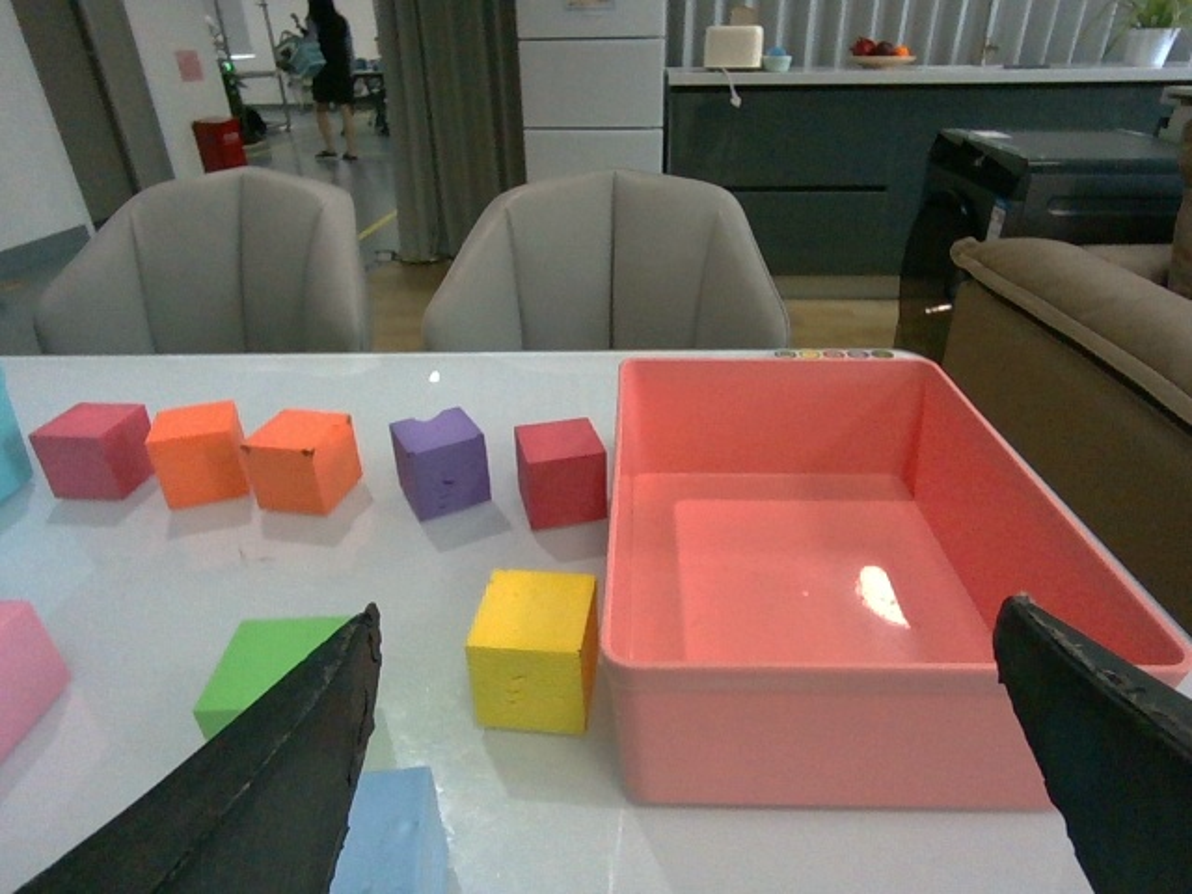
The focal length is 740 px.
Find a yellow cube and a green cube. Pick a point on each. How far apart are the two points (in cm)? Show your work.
Yellow cube: at (531, 641), depth: about 37.5 cm
Green cube: at (267, 650), depth: about 36.8 cm
Difference across the image: about 13.2 cm
Depth difference = 37.5 - 36.8 = 0.7 cm
Total distance = sqrt(difference across the image^2 + depth difference^2) = sqrt(13.2^2 + 0.7^2) = 13.2 cm
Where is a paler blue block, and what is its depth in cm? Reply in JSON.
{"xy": [395, 846], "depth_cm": 28.2}
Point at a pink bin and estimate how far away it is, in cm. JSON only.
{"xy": [829, 526], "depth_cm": 56.4}
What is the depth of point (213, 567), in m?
0.534
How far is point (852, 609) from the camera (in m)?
0.485
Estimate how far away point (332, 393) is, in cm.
78.5
